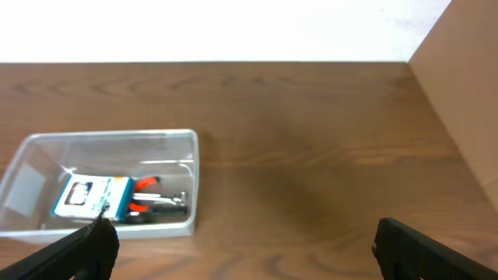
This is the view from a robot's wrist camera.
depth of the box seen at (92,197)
48.4 cm
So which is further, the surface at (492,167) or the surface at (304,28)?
The surface at (304,28)
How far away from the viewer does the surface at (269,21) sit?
68.3 cm
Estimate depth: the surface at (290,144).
62.1 cm
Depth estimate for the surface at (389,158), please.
61.5 cm
